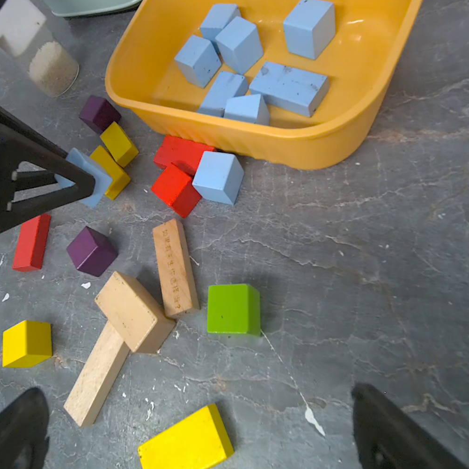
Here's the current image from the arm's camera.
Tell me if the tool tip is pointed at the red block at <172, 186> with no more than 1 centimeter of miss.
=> No.
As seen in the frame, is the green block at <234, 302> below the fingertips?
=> No.
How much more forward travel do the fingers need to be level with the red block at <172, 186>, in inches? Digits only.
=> 7.4
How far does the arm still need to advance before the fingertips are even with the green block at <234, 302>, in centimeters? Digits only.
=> 10.3
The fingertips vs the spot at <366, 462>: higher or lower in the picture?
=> Higher.
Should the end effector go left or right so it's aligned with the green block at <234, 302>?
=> right
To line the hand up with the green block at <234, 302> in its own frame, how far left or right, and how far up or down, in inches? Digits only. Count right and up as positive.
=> (0.9, -2.0)
